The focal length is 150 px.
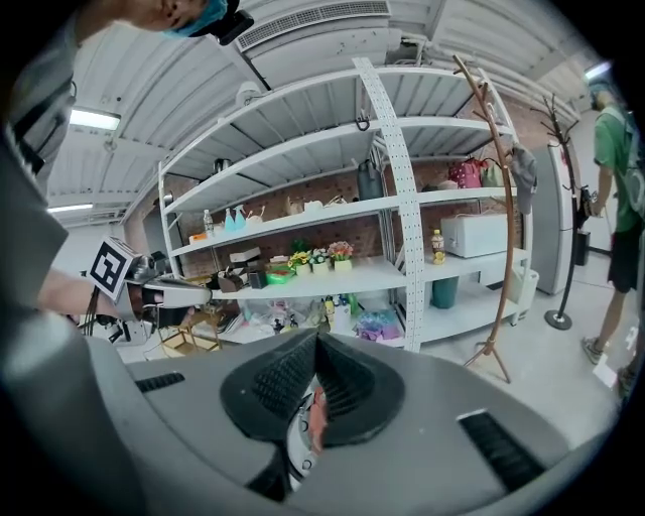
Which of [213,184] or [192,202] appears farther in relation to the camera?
[192,202]

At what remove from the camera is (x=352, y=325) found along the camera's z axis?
109.9 centimetres

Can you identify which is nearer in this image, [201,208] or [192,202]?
[192,202]

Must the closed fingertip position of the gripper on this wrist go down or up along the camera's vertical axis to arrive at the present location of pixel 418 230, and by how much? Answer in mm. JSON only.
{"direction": "up", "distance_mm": 195}

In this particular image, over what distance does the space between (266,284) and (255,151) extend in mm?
1331

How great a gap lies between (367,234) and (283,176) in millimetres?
908

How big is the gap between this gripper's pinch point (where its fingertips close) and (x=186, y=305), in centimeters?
21.8

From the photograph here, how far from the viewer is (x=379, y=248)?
1377mm

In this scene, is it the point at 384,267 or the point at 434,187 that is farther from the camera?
the point at 384,267

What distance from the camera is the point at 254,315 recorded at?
1.308 m

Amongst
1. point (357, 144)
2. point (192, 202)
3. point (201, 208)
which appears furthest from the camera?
point (201, 208)

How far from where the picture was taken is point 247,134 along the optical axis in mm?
1004

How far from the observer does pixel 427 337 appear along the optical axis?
2.623 ft

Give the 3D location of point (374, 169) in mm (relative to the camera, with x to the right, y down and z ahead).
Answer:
(282, -465, 712)

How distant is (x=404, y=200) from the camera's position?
67.5 centimetres

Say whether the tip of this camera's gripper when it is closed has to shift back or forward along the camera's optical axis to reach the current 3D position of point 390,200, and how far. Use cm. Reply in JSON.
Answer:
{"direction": "forward", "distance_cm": 58.2}

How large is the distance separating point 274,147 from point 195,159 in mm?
1040

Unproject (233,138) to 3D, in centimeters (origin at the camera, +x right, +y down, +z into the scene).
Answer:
(-73.9, -101.4, 99.0)

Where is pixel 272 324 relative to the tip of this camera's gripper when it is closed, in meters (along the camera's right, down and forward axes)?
(-0.386, 0.486, 1.056)

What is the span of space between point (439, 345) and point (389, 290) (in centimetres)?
63.2

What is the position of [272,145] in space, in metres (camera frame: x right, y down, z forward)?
(-0.479, -1.125, 1.286)

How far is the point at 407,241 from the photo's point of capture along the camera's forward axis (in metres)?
0.714

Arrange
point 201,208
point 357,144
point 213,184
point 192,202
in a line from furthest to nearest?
point 201,208
point 192,202
point 213,184
point 357,144

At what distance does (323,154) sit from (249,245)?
4.033ft

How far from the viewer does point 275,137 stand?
1.158 metres

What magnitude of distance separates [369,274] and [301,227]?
0.791 metres

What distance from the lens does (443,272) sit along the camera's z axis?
712mm
